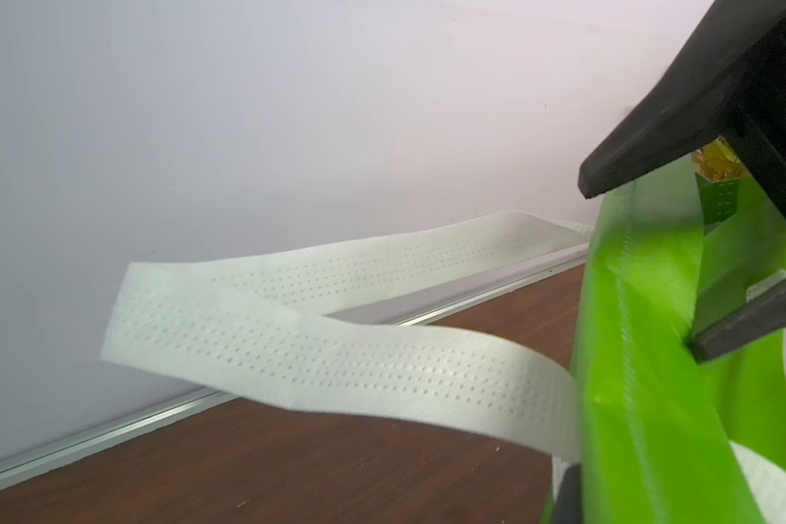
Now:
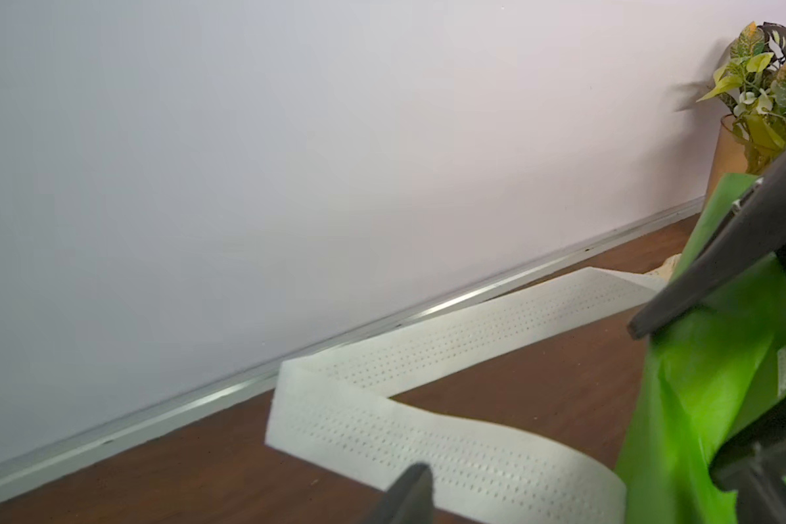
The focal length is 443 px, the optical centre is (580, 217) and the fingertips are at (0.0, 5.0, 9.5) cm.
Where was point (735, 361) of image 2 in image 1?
[673, 248]
